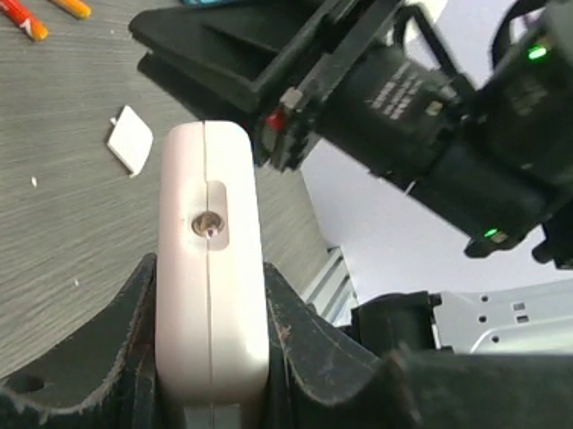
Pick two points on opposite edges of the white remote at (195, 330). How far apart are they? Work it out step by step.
True size ≈ 1.6 cm
Edge pixels: (155, 330), (266, 330)
Apparent size = 266 - 155 = 111 px
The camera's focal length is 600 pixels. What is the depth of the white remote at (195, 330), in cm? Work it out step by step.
Depth = focal length · true size / apparent size = 600 · 1.6 / 111 = 8.6 cm
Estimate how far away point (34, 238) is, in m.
0.322
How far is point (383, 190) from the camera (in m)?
0.817
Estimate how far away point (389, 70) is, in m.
0.275
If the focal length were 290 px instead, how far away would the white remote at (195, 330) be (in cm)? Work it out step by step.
Depth = focal length · true size / apparent size = 290 · 1.6 / 111 = 4.2 cm
